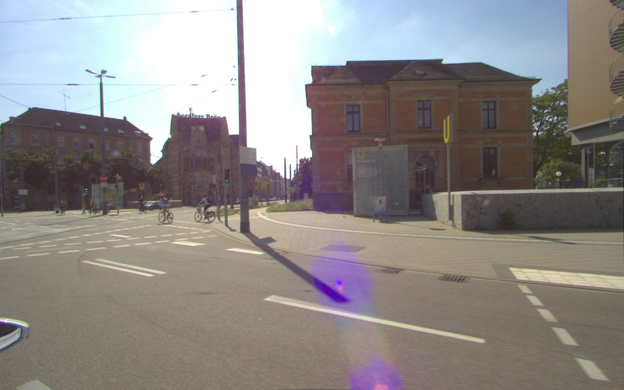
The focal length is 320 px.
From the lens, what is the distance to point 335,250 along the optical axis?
9587 millimetres

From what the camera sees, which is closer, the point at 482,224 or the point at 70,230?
the point at 482,224

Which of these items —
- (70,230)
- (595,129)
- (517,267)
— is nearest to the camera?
(517,267)

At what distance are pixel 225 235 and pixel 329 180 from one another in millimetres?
16235

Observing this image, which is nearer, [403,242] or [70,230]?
[403,242]

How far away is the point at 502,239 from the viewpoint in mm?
10068

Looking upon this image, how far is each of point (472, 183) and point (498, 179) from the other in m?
2.19

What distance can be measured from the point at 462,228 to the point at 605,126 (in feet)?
99.0

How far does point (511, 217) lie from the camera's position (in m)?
11.7

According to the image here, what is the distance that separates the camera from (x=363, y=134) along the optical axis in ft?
94.3

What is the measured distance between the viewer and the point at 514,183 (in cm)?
2881

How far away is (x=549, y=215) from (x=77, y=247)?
1632 centimetres

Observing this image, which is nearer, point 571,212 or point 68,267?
point 68,267

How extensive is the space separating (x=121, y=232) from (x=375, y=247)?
468 inches

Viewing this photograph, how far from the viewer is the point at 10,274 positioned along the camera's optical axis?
653 cm

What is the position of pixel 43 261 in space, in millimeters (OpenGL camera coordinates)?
(-6631, -1436, -7873)

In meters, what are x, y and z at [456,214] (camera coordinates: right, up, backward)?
(5.79, -0.53, -12.87)

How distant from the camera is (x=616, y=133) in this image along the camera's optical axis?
2955 centimetres

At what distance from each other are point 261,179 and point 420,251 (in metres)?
49.8

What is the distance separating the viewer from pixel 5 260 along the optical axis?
8.07 m

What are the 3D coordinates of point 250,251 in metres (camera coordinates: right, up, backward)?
(-1.86, -1.48, -9.63)

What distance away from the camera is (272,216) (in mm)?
22957

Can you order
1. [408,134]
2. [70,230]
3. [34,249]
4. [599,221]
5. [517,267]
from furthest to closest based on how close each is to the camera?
[408,134], [70,230], [599,221], [34,249], [517,267]
